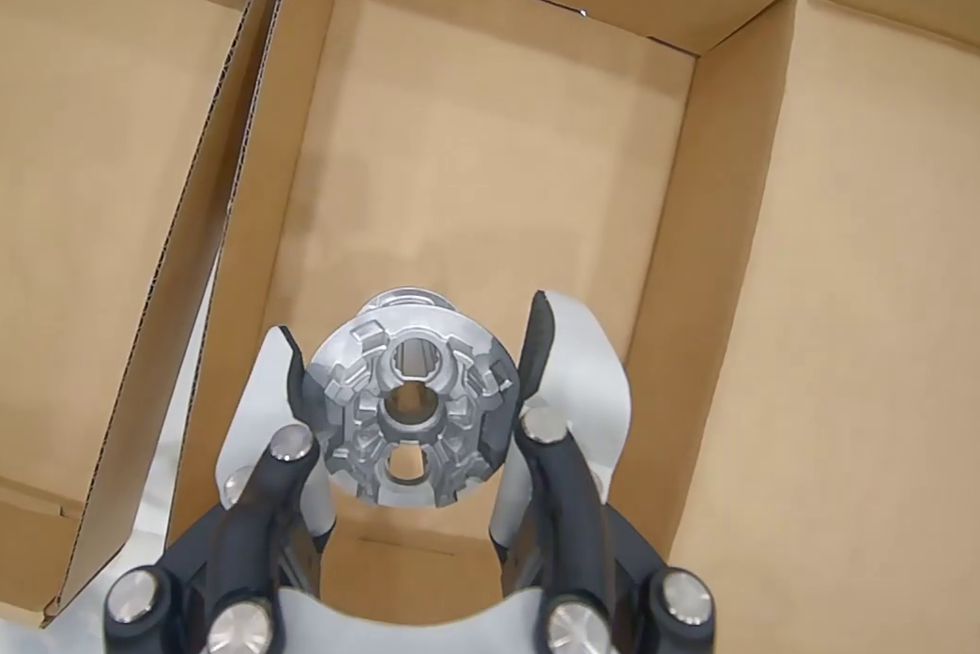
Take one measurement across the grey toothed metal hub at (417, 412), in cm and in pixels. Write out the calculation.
True size ≈ 5.5 cm
Edges: (341, 327), (480, 483)
Size in the image = sqrt((480 - 341)^2 + (483 - 327)^2) = 209 px
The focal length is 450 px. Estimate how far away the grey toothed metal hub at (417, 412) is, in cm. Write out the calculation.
Distance = focal length * true size / size in the image = 450 * 5.5 / 209 = 11.8 cm
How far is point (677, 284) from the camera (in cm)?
22.7
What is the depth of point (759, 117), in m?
0.201
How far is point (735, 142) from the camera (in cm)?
21.1
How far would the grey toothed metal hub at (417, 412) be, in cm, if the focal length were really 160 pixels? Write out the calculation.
Distance = focal length * true size / size in the image = 160 * 5.5 / 209 = 4.2 cm
